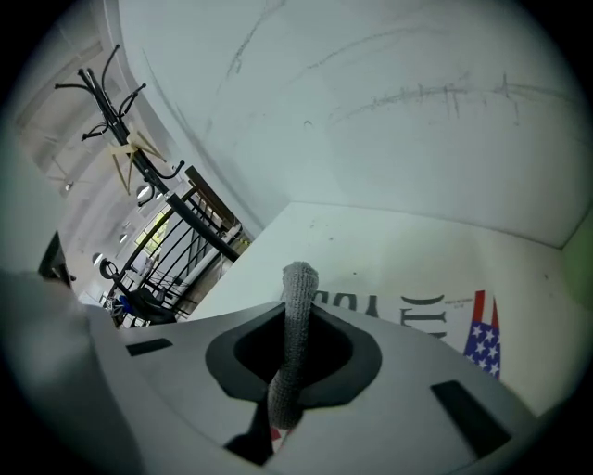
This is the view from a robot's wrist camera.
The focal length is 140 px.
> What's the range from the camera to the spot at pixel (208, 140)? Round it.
14 in.
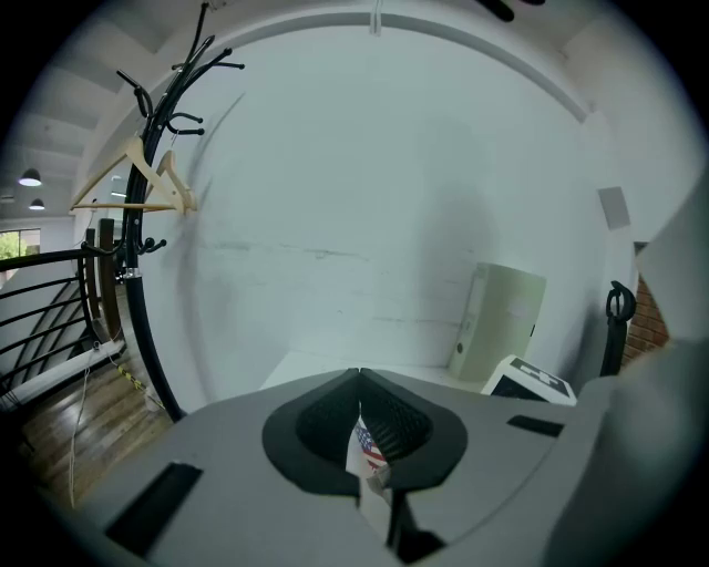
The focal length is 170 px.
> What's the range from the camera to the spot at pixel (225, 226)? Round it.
16 in.
